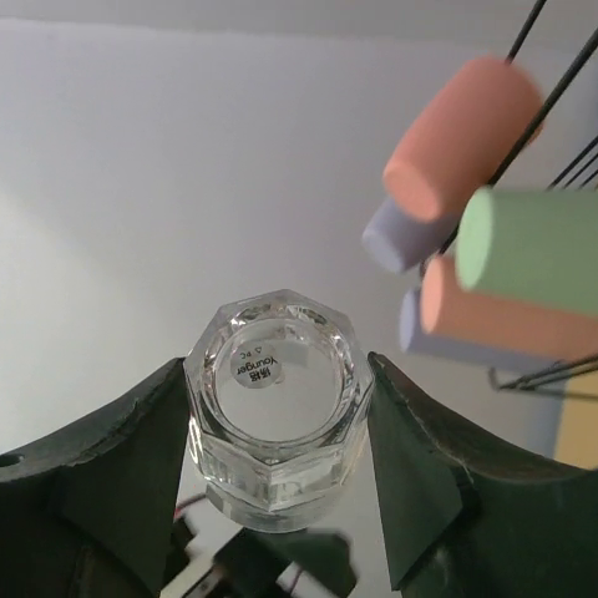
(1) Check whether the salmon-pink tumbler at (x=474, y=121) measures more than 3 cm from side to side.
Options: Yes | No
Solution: Yes
